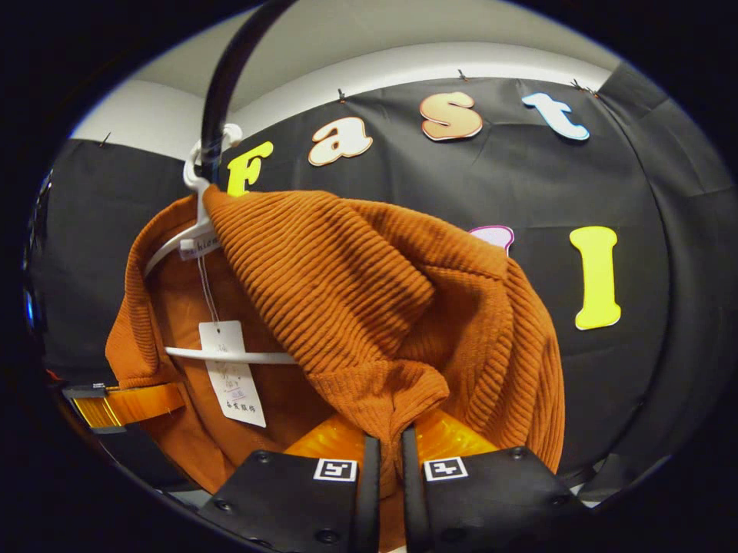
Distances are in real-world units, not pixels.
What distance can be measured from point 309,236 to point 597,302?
0.674m

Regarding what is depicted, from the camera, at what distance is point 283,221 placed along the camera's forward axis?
0.346ft

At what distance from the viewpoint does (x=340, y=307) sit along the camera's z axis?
0.101 metres

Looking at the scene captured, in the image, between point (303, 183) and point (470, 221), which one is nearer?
point (470, 221)

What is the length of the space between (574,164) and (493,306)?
0.738m

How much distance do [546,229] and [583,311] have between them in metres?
0.253

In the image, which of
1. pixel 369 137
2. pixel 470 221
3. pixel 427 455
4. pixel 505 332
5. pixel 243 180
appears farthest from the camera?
pixel 243 180

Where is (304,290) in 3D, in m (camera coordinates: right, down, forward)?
(-0.027, 0.006, 0.098)

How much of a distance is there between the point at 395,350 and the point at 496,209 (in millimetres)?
563

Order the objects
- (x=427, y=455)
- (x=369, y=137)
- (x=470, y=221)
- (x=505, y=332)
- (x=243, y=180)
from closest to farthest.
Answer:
(x=427, y=455)
(x=505, y=332)
(x=470, y=221)
(x=369, y=137)
(x=243, y=180)

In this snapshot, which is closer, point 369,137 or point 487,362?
point 487,362

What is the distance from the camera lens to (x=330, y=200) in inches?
4.19

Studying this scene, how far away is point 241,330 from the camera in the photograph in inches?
5.38

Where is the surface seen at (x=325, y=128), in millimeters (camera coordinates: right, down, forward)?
(-170, -610, 735)

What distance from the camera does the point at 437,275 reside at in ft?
0.325

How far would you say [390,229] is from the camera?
10.3cm

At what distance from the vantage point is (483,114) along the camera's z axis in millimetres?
546

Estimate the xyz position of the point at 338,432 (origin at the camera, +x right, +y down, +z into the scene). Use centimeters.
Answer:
(-1.5, 7.6, 8.6)

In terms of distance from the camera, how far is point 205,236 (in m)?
0.132

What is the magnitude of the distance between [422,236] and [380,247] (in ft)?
0.060

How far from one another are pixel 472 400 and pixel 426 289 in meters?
0.065

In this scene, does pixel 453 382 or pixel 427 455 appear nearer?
pixel 427 455

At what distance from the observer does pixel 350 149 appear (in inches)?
27.06
